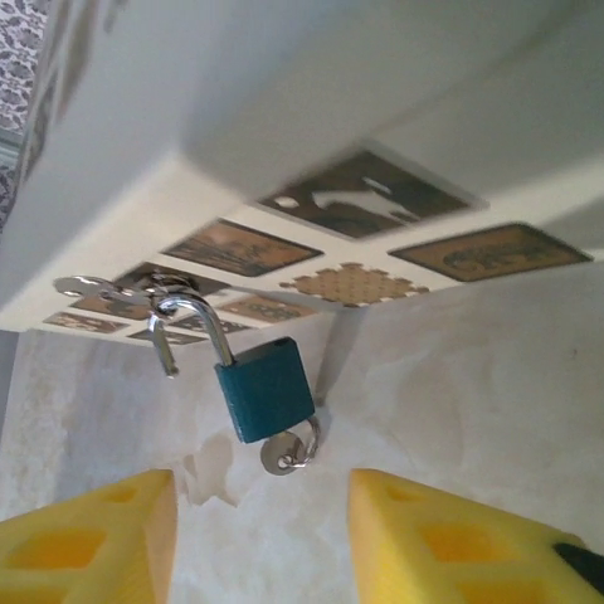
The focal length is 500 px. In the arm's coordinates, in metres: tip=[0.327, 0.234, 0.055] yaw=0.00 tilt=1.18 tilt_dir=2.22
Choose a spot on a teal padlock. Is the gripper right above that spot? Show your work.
Teal padlock: pixel (263, 388)
Spot straight below the gripper: (422, 494)
Offset right in the image ≈ -0.033 m
Offset up in the image ≈ 0.028 m
Image right, in the arm's axes = (cos(yaw), sin(yaw)) = (cos(0.00), sin(0.00)) = (1.000, 0.000)
Image up, in the arm's axes = (-sin(yaw), cos(yaw)) = (0.000, 1.000)
Move = offset right * image right + offset up * image up = -0.033 * (1.000, 0.000) + 0.028 * (0.000, 1.000) = (-0.033, 0.028) m
New position = tip + move = (0.327, 0.234) + (-0.033, 0.028) = (0.294, 0.262) m
Length of the move = sqrt((-0.033)^2 + 0.028^2) = 0.043 m
Lined up (within 0.02 m)? 0.043 >= 0.02, so no
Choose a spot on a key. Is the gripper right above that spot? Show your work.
Key: pixel (288, 451)
Spot straight below the gripper: (422, 494)
Offset right in the image ≈ -0.049 m
Offset up in the image ≈ 0.013 m
Image right, in the arm's axes = (cos(yaw), sin(yaw)) = (cos(0.00), sin(0.00)) = (1.000, 0.000)
Image up, in the arm's axes = (-sin(yaw), cos(yaw)) = (0.000, 1.000)
Move = offset right * image right + offset up * image up = -0.049 * (1.000, 0.000) + 0.013 * (0.000, 1.000) = (-0.049, 0.013) m
New position = tip + move = (0.327, 0.234) + (-0.049, 0.013) = (0.278, 0.247) m
Length of the move = sqrt((-0.049)^2 + 0.013^2) = 0.051 m
Lined up (within 0.02 m)? 0.051 >= 0.02, so no
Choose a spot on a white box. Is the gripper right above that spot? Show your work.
White box: pixel (360, 139)
Spot straight below the gripper: (422, 494)
Offset right in the image ≈ 0.048 m (as if seen from straight overhead; perspective puts the point's pixel left of the landing spot)
Offset up in the image ≈ 0.040 m
Image right, in the arm's axes = (cos(yaw), sin(yaw)) = (cos(0.00), sin(0.00)) = (1.000, 0.000)
Image up, in the arm's axes = (-sin(yaw), cos(yaw)) = (0.000, 1.000)
Move = offset right * image right + offset up * image up = 0.048 * (1.000, 0.000) + 0.040 * (0.000, 1.000) = (0.048, 0.040) m
New position = tip + move = (0.327, 0.234) + (0.048, 0.040) = (0.375, 0.274) m
Length of the move = sqrt(0.048^2 + 0.040^2) = 0.062 m
Lined up (within 0.02 m)? 0.062 >= 0.02, so no
